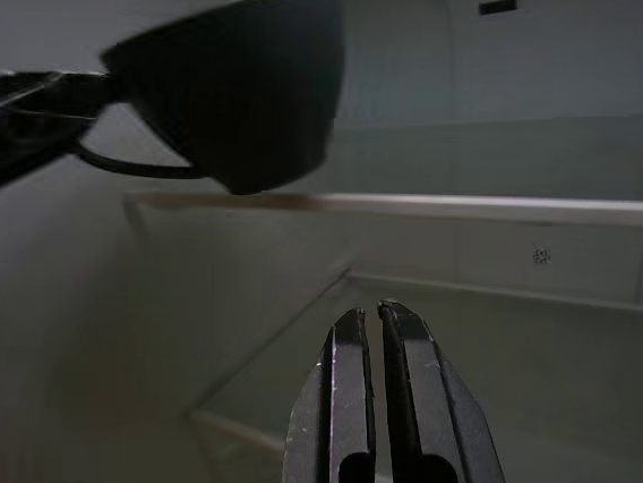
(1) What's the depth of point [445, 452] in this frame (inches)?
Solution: The camera is 2.6 inches from point [445, 452].
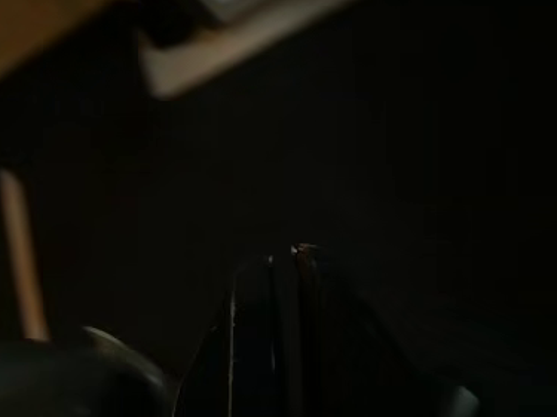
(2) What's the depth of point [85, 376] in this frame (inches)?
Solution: The camera is 17.0 inches from point [85, 376].
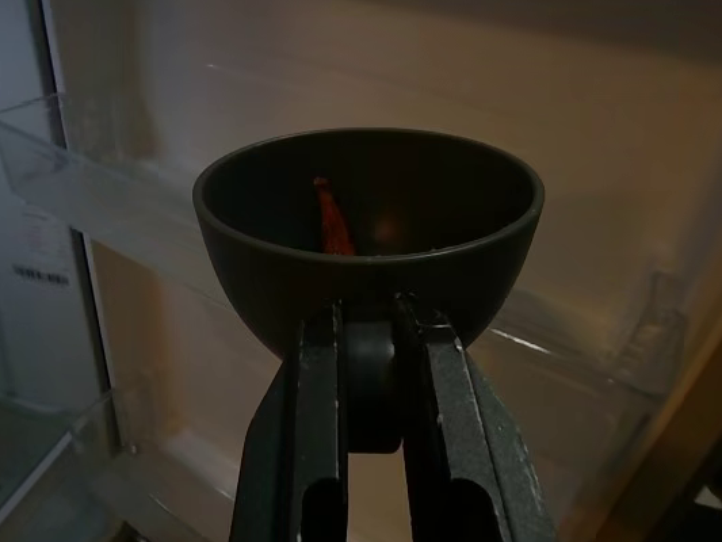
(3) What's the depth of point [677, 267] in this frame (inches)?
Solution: The camera is 11.2 inches from point [677, 267].
